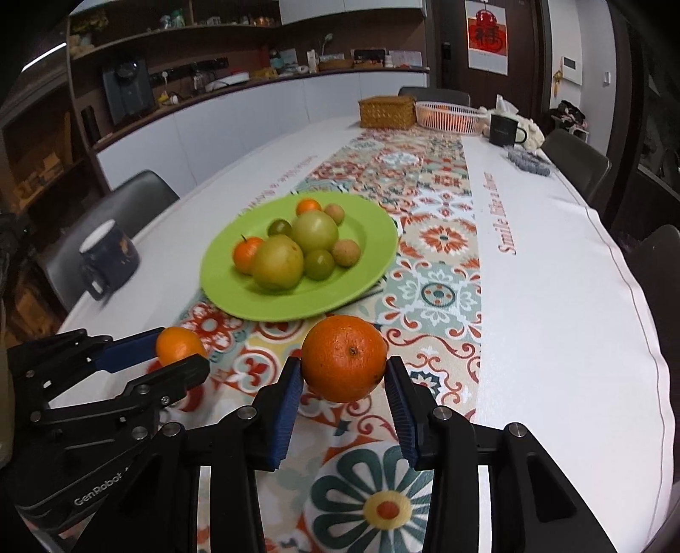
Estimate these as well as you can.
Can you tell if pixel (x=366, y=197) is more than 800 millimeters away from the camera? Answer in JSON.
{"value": false}
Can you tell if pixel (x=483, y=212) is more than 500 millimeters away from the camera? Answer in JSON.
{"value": false}
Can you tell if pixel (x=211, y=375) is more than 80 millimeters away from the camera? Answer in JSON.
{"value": true}
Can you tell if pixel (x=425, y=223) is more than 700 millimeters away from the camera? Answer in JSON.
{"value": false}
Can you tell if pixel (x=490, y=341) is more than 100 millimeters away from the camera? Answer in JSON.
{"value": true}
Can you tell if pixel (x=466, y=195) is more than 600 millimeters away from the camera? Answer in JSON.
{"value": false}
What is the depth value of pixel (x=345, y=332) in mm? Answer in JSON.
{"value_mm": 112}
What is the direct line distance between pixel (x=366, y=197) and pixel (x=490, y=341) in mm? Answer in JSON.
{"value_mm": 270}
